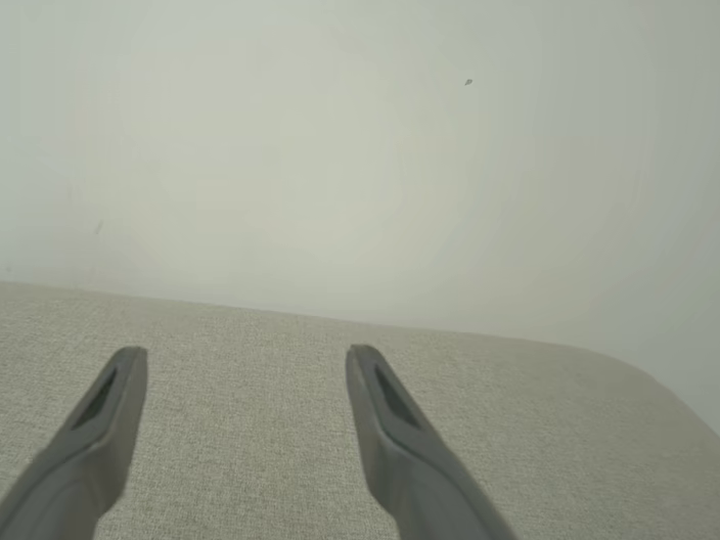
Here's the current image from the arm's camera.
**The spot at pixel (569, 237) — depth?**
60.6 centimeters

**The spot at pixel (384, 89) — depth?**
51.6 centimeters

**The spot at pixel (714, 212) — depth?**
61.4 centimeters

